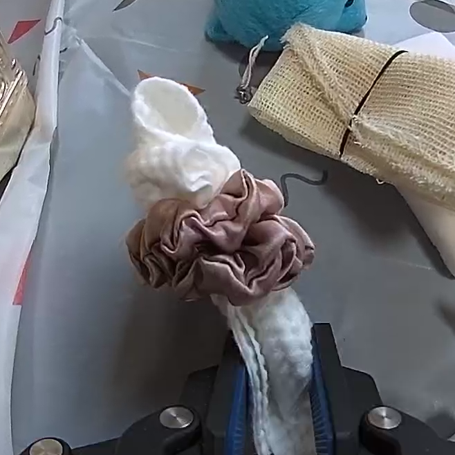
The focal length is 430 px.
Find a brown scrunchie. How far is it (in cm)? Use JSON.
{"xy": [236, 249], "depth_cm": 9.9}
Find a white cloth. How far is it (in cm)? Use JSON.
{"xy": [178, 159], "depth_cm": 9.8}
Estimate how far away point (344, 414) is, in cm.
7.9
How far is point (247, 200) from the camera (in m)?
0.100
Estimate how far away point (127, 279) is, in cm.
14.3
